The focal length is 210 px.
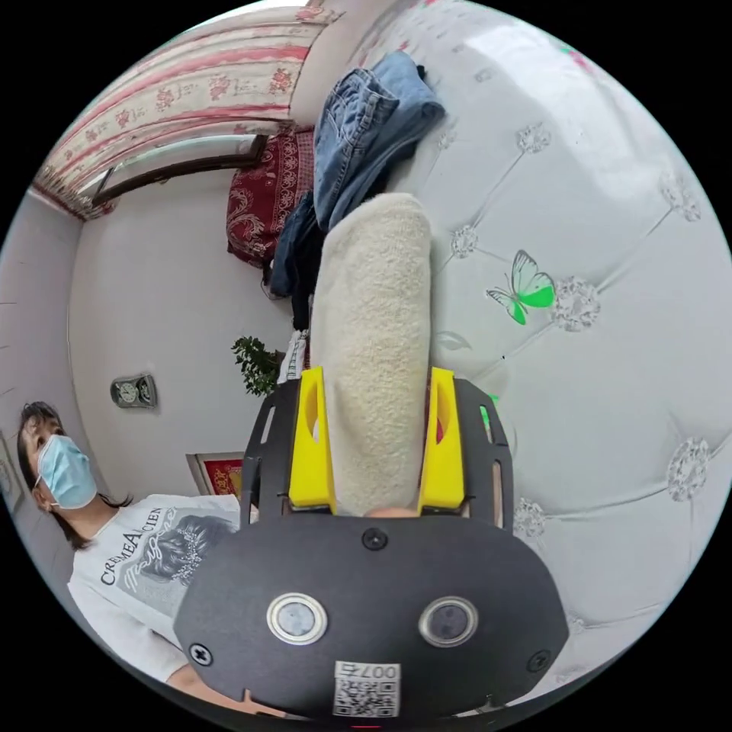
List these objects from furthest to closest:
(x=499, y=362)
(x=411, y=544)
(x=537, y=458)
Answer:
1. (x=499, y=362)
2. (x=537, y=458)
3. (x=411, y=544)

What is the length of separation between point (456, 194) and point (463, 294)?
0.307 feet

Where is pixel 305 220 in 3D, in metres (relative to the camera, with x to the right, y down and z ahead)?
(-0.221, -0.552, 0.639)

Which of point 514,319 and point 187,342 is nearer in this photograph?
point 514,319

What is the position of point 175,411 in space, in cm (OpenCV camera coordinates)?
(-191.6, 37.5, 161.9)

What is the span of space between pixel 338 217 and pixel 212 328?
1821 millimetres

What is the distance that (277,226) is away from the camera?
3.689ft

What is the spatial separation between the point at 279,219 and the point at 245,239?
27.2cm

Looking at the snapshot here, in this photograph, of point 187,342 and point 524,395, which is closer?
point 524,395

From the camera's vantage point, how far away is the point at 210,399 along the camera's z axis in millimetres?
1748

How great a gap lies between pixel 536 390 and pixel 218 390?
2.254 meters

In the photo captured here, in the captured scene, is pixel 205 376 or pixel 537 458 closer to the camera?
pixel 537 458

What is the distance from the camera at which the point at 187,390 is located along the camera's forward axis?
1.638 meters

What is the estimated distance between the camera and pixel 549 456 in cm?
9.5

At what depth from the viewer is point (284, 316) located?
183.1 centimetres

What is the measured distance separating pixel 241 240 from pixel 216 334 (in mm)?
891

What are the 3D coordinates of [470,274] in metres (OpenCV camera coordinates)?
(0.082, -0.079, 0.147)

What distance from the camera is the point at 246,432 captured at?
6.391 ft

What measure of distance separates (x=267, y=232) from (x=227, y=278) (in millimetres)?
749

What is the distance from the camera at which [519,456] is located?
0.373 ft

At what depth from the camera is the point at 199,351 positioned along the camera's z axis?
1.614 m

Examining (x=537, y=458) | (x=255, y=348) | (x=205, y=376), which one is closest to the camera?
(x=537, y=458)

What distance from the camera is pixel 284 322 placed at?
72.64 inches
